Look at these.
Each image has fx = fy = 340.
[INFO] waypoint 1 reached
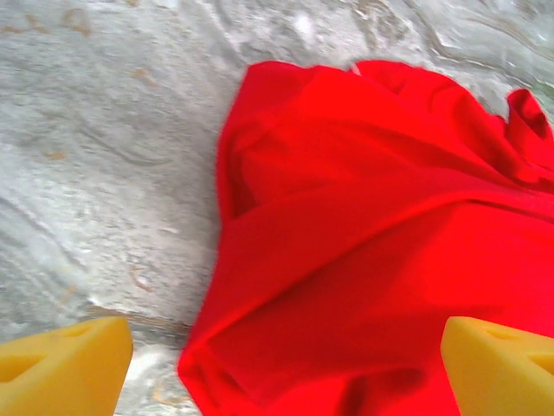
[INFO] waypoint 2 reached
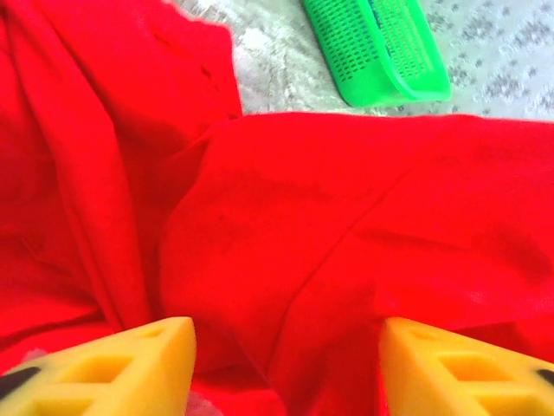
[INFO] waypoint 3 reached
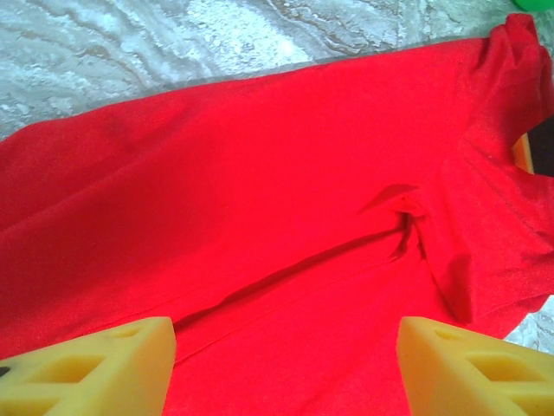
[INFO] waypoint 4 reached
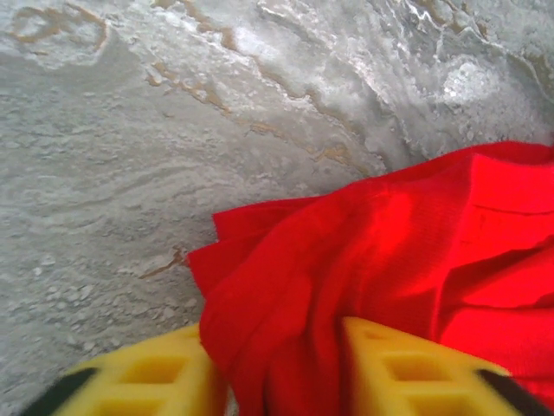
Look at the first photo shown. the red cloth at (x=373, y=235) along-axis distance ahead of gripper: 4.0 centimeters.
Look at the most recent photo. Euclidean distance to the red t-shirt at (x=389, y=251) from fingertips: 3.6 centimeters.
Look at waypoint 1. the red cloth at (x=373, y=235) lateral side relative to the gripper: Right.
